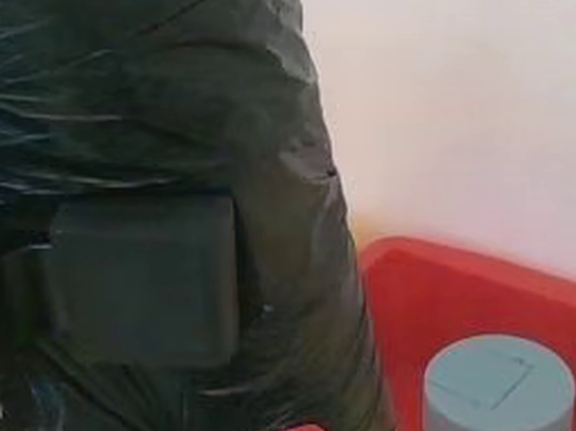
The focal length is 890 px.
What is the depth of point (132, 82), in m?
0.09
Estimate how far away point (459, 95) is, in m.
0.38
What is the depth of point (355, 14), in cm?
39.0
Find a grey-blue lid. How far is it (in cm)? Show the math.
Location: (500, 393)
Edge pixels: (425, 405), (572, 405)
Apparent size = 572 - 425 = 147 px
True size ≈ 4.7 cm
Depth = focal length × true size / apparent size = 890 × 4.7 / 147 = 28.5 cm
